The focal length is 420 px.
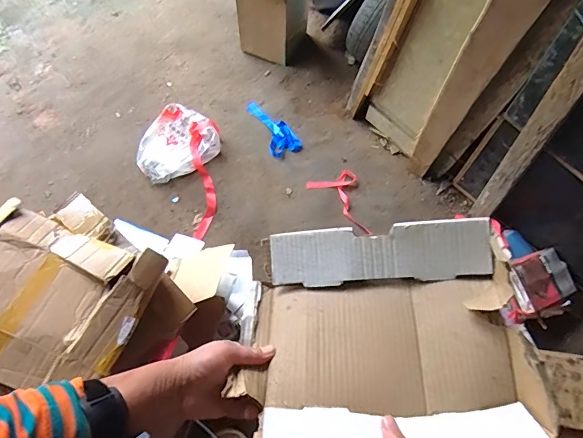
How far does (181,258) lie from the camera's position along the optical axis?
122.7 cm

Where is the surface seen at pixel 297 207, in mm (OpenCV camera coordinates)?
(21, -40, 1486)

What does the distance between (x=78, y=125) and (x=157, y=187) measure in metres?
0.444

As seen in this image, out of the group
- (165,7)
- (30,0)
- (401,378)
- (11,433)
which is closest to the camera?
(11,433)

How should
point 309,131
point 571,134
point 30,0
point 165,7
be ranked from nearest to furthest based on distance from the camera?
point 571,134, point 309,131, point 165,7, point 30,0

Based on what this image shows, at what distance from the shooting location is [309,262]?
1.790 feet

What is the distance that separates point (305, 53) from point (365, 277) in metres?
1.507

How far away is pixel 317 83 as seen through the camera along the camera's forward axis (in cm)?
171.7

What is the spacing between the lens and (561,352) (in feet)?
4.142

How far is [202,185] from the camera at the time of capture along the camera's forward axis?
1.491 metres

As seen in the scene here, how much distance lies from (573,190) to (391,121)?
0.614 metres

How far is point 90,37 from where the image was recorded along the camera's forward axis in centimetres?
183.4

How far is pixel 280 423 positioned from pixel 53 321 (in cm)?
65.7

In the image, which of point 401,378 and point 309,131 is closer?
point 401,378

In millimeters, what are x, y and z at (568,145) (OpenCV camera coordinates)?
(700, -185, 1056)

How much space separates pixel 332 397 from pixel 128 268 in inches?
24.59

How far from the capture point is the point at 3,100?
67.13 inches

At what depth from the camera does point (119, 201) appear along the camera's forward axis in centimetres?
148.2

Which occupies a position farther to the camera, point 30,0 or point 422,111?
point 30,0

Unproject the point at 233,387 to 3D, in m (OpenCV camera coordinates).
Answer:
(-0.061, 0.178, 0.441)

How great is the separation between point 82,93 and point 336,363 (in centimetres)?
165.5

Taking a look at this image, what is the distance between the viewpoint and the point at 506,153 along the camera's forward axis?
3.871 ft

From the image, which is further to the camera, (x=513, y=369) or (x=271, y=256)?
(x=271, y=256)
